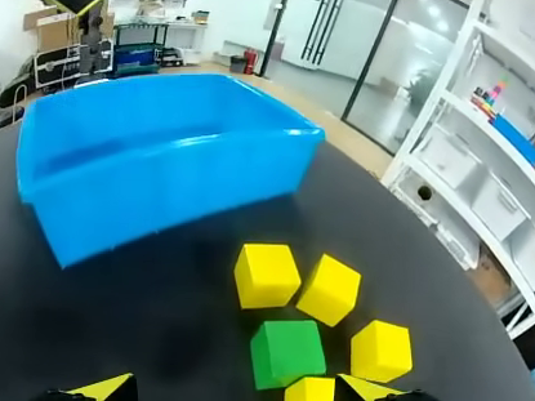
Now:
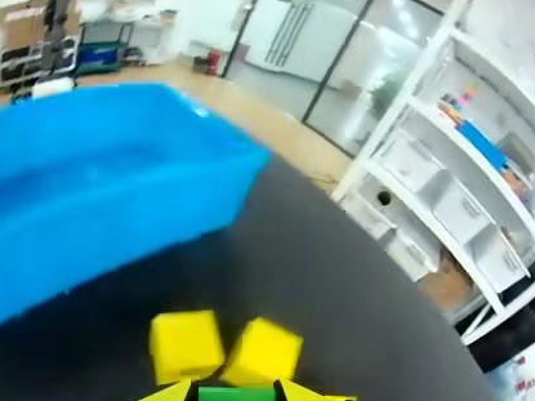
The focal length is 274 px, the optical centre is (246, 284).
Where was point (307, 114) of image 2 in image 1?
[346, 111]
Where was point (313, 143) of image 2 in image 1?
[355, 141]
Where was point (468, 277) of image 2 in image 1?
[506, 275]
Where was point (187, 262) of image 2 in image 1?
[260, 217]
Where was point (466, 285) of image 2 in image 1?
[504, 283]
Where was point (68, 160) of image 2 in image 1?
[141, 135]
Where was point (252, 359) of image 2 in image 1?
[325, 284]
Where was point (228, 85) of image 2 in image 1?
[267, 83]
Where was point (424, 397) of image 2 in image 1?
[468, 355]
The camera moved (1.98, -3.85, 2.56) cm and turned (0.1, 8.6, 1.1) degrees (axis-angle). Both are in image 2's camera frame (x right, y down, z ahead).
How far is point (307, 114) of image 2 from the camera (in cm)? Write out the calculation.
In image 1: (346, 111)
Lens distortion: too large to triangulate
Estimated depth ≈ 288.8 cm
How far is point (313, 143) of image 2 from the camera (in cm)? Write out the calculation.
In image 1: (355, 141)
Lens distortion: too large to triangulate
Estimated depth ≈ 243.4 cm
